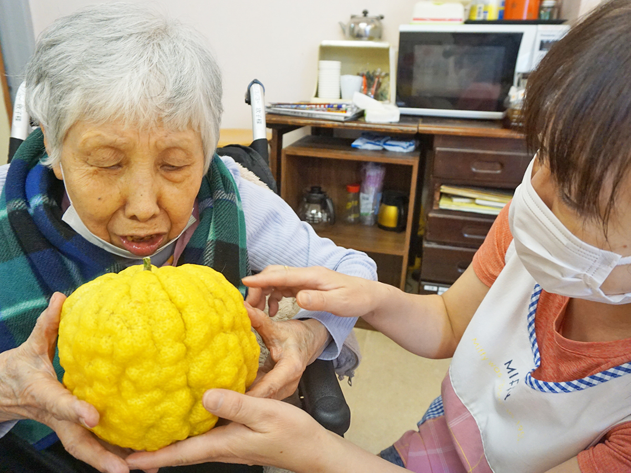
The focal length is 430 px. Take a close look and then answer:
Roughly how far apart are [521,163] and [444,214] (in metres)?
0.44

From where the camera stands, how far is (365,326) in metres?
2.66

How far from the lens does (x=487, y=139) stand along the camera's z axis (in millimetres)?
2137

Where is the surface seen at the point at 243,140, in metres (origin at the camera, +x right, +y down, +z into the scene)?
(-0.40, -0.54, 2.42)

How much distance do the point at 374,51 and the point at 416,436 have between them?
2209 mm

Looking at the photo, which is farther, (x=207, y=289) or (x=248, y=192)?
(x=248, y=192)

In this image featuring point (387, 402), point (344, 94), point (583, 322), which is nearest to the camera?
point (583, 322)

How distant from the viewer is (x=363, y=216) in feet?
9.05

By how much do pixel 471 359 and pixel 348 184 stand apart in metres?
1.87

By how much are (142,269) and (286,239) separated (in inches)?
20.4

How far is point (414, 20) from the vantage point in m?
2.32

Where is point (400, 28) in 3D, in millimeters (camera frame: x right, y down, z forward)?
(448, -1096, 2273)

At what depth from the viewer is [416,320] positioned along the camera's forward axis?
1.10 m

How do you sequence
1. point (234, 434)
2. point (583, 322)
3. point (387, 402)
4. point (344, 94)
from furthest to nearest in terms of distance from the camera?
point (344, 94) > point (387, 402) > point (583, 322) > point (234, 434)

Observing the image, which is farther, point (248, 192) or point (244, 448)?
point (248, 192)

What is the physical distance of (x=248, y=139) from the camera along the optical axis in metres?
2.50

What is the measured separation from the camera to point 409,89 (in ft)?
7.79

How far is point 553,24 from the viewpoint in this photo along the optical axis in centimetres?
216

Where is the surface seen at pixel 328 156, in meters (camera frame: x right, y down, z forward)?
(0.07, -0.44, 2.35)

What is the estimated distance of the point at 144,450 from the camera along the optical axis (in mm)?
647

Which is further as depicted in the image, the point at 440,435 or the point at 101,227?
the point at 440,435

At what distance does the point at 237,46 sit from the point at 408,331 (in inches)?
94.5

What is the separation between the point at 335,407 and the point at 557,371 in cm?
44
